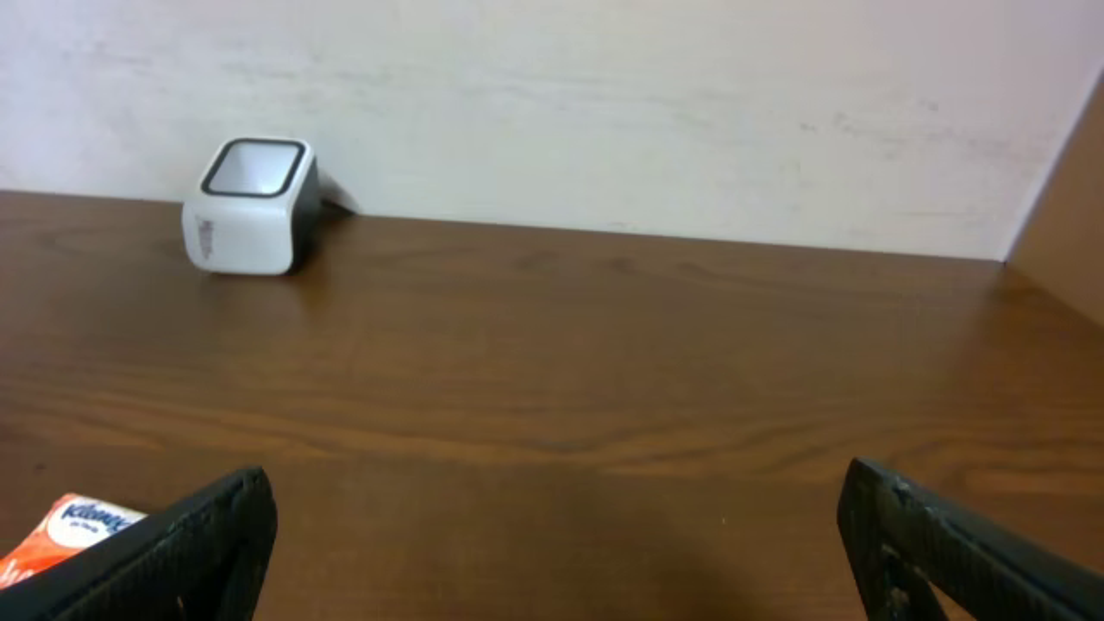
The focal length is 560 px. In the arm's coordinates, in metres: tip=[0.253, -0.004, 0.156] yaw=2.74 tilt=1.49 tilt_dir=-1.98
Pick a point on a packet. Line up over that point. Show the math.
Packet: at (81, 520)
Spot straight below the gripper: below the image
Gap right in the image ≈ -0.190 m
Gap up in the image ≈ 0.093 m
Image right, in the arm's axes = (cos(yaw), sin(yaw)) = (cos(2.74), sin(2.74)) = (-0.920, 0.391)
Image up, in the arm's axes = (-sin(yaw), cos(yaw)) = (-0.391, -0.920)
Move = gap right · image right + gap up · image up = -0.190 · (-0.920, 0.391) + 0.093 · (-0.391, -0.920) = (0.138, -0.160) m
New position = tip + move = (0.253, -0.004) + (0.138, -0.160) = (0.391, -0.164) m
Distance to move = √(0.138² + (-0.160)²) = 0.211 m
Already lined up (within 0.02 m)? 0.211 ≥ 0.02, so no
